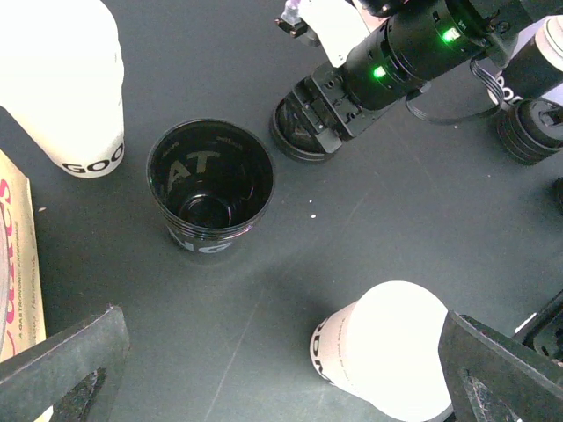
* **the spot at (27, 229) distance from lens:** 0.272 m.
* **the spot at (303, 47) vs the spot at (118, 19) farther:** The spot at (303, 47).
* **the spot at (162, 51) depth estimate:** 0.401 m.
